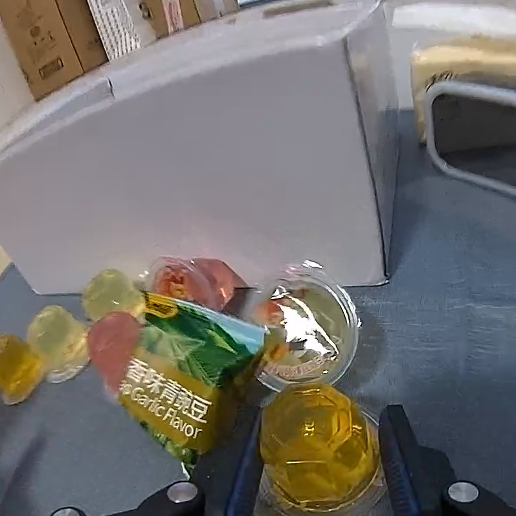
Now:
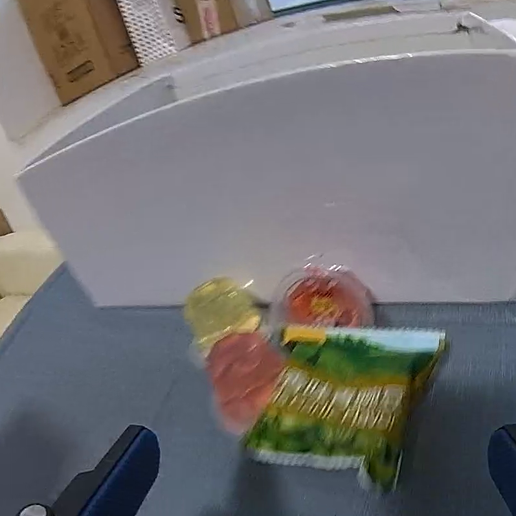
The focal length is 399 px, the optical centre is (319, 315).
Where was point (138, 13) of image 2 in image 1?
[105, 10]
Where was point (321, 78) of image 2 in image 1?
[161, 93]
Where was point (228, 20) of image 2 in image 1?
[192, 15]
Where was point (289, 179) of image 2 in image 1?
[153, 181]
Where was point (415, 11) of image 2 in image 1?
[347, 3]
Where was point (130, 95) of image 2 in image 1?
[71, 100]
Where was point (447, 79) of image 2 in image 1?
[262, 79]
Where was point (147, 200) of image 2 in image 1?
[57, 202]
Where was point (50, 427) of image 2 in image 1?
out of view
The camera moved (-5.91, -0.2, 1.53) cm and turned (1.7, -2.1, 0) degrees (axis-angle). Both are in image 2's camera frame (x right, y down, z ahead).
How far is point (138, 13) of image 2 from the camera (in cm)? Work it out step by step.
Same point in image 1: (105, 10)
Lens distortion: too large to triangulate
Estimated depth ≈ 61.6 cm
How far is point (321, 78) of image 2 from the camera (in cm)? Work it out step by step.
Same point in image 1: (161, 93)
Lens distortion: too large to triangulate
Estimated depth ≈ 12.2 cm
